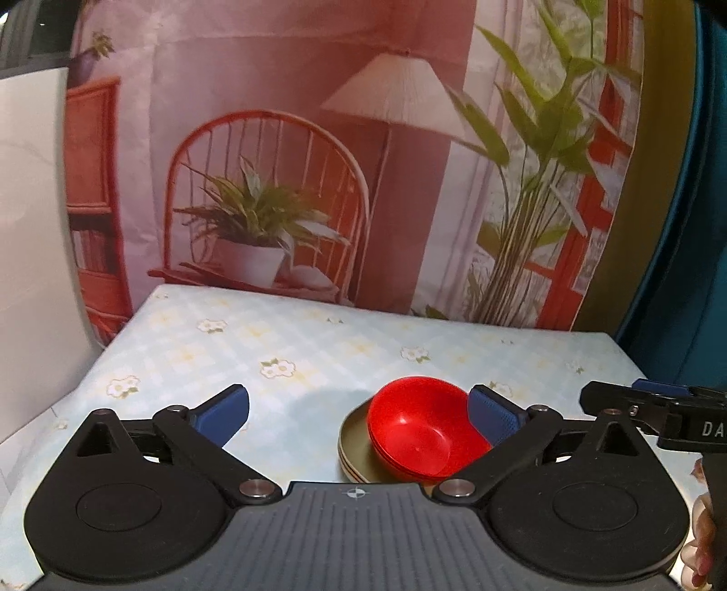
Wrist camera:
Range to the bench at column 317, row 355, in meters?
Looks like 0.461 meters.
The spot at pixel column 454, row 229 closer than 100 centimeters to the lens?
Yes
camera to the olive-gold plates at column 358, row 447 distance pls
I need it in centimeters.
Maybe 30.1 centimeters.
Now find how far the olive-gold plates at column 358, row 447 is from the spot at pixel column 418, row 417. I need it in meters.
I get 0.084 meters.
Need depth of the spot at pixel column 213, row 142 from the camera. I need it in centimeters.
Its depth is about 52.2 centimeters.
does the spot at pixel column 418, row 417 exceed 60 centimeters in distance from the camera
No
